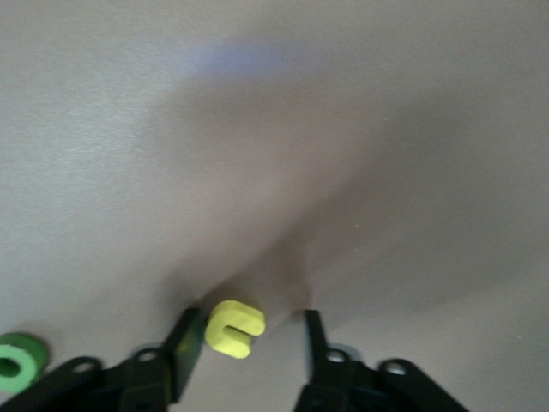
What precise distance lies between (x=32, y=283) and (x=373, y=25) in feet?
0.578

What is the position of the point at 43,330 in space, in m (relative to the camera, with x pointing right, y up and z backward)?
(-0.105, -0.055, -0.148)

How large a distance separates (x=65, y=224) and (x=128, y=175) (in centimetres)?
3.4

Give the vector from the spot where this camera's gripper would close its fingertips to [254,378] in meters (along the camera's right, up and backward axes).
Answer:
(0.000, -0.026, -0.002)

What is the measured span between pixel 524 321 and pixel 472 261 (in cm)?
5.0

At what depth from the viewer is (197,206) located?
0.139 meters

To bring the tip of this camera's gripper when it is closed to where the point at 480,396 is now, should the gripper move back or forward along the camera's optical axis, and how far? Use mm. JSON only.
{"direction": "forward", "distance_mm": 19}

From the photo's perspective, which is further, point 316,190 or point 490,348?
point 490,348

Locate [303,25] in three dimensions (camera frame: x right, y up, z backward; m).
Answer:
(0.010, 0.068, -0.123)

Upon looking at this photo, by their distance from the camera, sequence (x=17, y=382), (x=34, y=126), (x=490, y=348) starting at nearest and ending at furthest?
(x=34, y=126) → (x=17, y=382) → (x=490, y=348)

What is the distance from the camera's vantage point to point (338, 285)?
0.155 metres

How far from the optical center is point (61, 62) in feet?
0.393

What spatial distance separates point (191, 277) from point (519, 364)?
181mm

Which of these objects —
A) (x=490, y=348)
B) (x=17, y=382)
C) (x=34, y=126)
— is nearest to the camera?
(x=34, y=126)

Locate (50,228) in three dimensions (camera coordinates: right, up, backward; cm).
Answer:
(-9.4, -0.9, -13.6)

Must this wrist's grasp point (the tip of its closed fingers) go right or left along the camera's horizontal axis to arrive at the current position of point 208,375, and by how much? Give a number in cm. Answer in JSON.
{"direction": "left", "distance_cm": 2.3}

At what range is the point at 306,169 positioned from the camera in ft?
0.454

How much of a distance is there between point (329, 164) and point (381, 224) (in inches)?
1.45

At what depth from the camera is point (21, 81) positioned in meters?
0.120

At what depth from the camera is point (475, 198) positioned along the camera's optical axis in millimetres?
149

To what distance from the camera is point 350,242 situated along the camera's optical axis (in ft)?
0.491

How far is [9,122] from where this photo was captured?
0.124m

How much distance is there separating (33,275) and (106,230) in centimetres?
3.9

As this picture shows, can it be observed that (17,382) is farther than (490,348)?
No

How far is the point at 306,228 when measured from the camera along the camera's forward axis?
14.6cm

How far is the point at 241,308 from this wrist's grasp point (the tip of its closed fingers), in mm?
22

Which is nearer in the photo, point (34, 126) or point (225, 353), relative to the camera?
point (34, 126)
